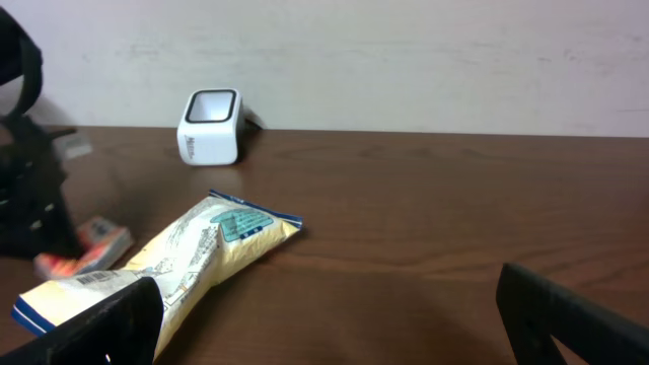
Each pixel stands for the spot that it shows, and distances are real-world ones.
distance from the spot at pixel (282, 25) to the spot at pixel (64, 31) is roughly 38 cm
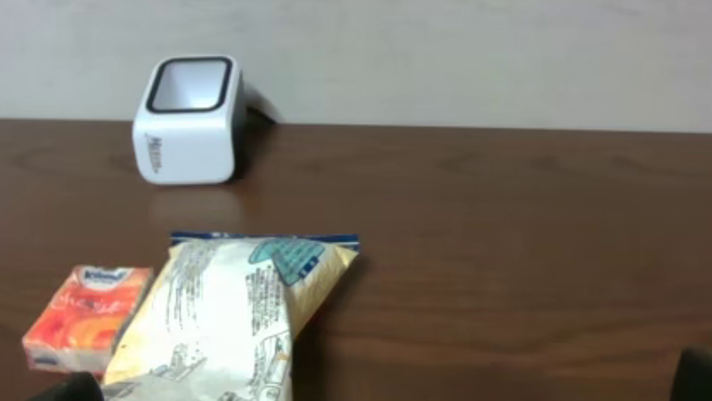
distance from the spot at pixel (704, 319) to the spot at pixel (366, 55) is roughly 38 cm
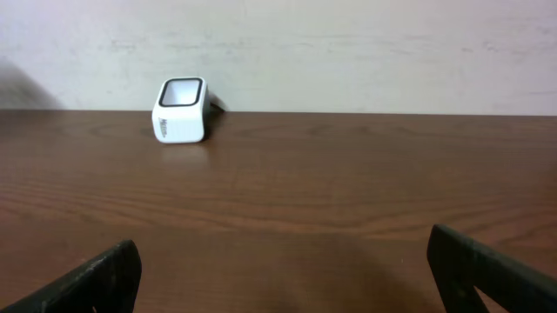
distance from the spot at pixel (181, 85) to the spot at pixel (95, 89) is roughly 25 cm
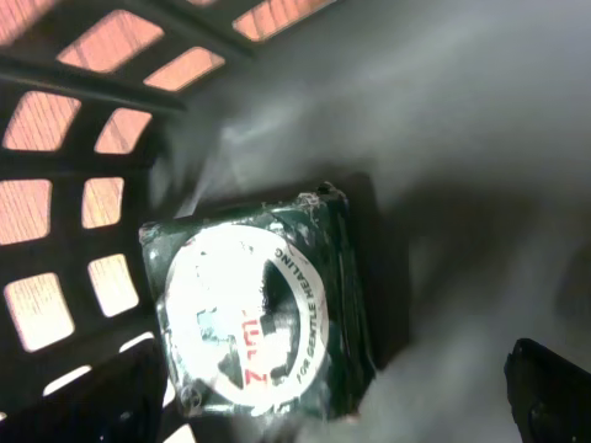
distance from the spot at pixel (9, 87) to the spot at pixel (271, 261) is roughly 7 cm
